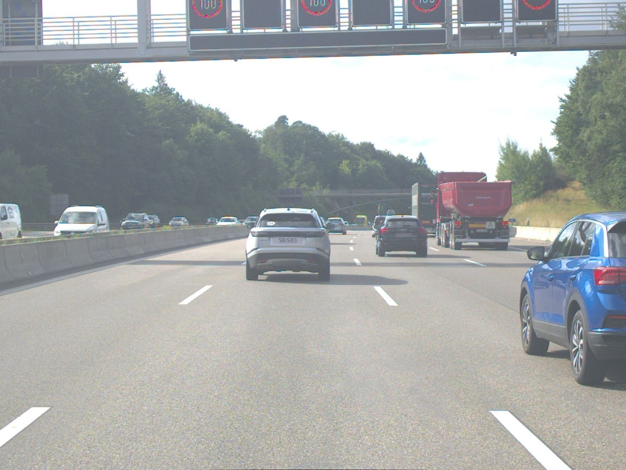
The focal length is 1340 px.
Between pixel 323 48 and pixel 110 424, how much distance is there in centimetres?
3767

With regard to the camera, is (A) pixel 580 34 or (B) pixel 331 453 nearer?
(B) pixel 331 453

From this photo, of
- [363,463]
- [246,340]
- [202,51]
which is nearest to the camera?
[363,463]

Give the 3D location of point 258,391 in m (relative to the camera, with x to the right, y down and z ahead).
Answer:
(-0.47, 1.34, 11.59)

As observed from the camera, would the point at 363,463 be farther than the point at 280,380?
No

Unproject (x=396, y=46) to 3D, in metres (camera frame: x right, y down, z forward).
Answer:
(2.91, -6.52, 46.53)

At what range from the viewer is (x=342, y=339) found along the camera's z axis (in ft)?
53.9

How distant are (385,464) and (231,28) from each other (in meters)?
39.6

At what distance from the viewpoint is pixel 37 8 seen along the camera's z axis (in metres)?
49.1

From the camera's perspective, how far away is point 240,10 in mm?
46783

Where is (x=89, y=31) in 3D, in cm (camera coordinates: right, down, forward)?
(-807, -729, 4843)

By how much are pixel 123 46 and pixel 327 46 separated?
733 centimetres

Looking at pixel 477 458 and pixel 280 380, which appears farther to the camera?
pixel 280 380

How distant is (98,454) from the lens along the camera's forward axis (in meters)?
8.54

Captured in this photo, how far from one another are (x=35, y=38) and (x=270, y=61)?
8.85m

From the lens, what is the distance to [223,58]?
48.6 m

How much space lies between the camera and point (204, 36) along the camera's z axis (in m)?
46.5

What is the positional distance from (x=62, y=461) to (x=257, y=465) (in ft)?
3.93

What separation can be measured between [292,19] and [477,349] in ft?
107

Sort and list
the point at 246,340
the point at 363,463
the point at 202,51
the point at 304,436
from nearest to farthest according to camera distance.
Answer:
the point at 363,463, the point at 304,436, the point at 246,340, the point at 202,51

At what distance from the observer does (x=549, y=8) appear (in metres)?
46.4

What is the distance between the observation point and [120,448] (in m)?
8.63

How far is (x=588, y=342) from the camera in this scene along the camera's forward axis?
469 inches
